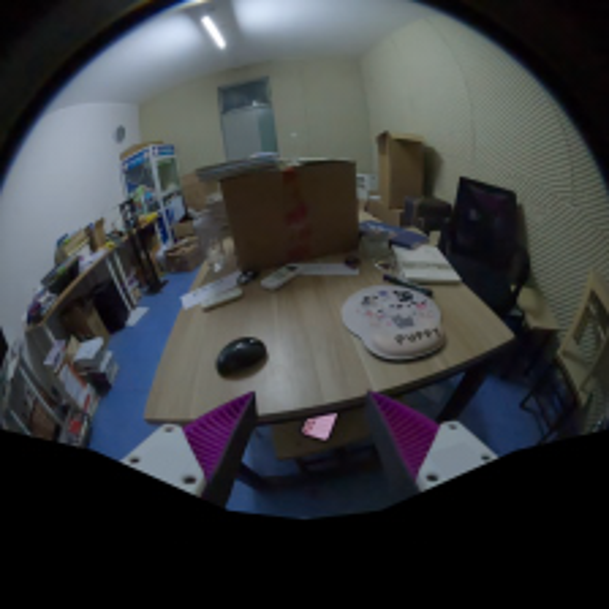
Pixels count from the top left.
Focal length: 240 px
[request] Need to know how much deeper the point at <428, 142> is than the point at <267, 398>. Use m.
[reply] ~1.41m.
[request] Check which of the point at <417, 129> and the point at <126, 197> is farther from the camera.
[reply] The point at <126, 197>.
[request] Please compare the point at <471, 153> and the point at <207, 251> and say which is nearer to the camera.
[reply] The point at <207, 251>.
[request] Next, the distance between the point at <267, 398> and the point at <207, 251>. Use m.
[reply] ~0.61m.
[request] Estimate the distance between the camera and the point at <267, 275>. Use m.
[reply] ~0.72m.
